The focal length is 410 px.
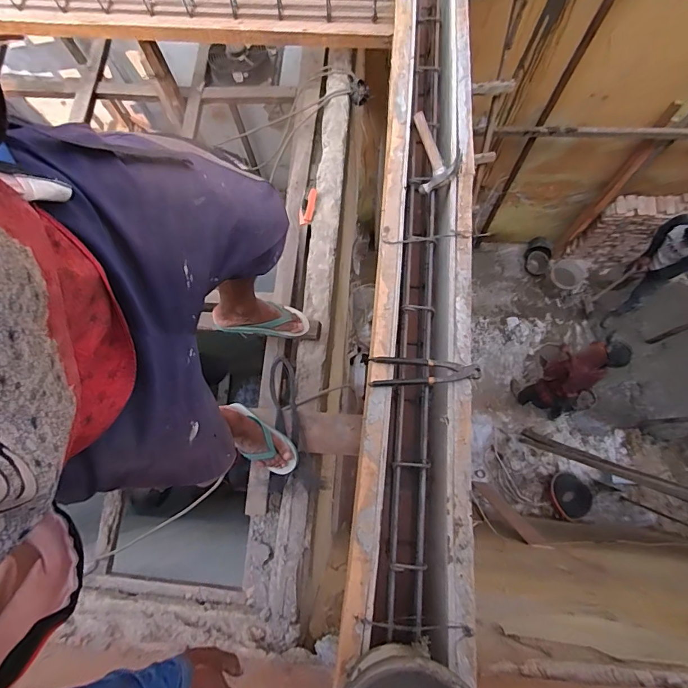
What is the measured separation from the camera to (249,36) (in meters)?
1.479

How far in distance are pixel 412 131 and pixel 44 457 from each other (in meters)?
1.015

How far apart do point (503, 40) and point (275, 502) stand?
251.1 cm

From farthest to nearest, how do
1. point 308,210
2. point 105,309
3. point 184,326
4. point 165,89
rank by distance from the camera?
point 165,89 > point 308,210 > point 184,326 > point 105,309

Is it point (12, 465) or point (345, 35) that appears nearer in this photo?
point (12, 465)

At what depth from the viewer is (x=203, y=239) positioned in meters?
0.582

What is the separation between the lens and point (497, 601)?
5.335 feet

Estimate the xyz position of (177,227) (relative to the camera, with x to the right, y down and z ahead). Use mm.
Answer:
(-219, -153, 544)

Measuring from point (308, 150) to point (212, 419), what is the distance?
4.326ft

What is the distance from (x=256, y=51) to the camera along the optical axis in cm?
182.0

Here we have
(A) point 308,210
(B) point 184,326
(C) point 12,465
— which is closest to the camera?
(C) point 12,465

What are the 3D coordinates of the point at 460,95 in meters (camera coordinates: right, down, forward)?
(0.287, -0.613, 1.017)

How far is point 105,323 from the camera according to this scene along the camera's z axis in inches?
17.71

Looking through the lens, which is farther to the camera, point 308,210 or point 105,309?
point 308,210

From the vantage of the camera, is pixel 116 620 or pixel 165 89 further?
pixel 165 89

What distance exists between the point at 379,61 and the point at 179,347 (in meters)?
1.488

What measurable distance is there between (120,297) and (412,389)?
0.740 meters

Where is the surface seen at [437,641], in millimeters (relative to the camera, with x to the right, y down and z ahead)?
(158, 500, 695)

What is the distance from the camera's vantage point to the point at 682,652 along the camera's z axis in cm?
130.6

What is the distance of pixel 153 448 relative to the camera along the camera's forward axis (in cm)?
55.6

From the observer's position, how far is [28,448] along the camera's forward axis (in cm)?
25.0

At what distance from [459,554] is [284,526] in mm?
632

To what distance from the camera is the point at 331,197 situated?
4.724 feet
